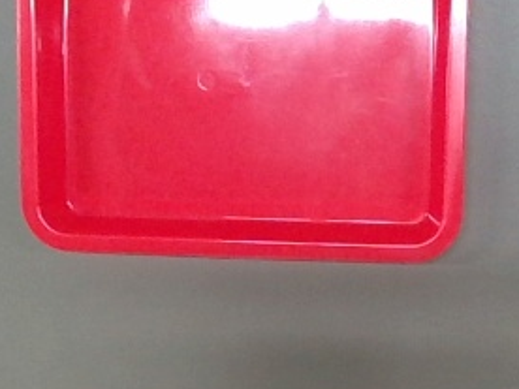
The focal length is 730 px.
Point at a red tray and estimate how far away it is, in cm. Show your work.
Position in the image: (47, 76)
Opposite edges: (19, 78), (467, 78)
Span in pixels = 467 - 19 = 448 px
True span: about 32.9 cm
Depth = focal length * true span / span in pixels = 730 * 32.9 / 448 = 53.6 cm
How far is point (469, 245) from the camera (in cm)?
56.2
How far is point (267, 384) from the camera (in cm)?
58.2
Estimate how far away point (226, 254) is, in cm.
54.7
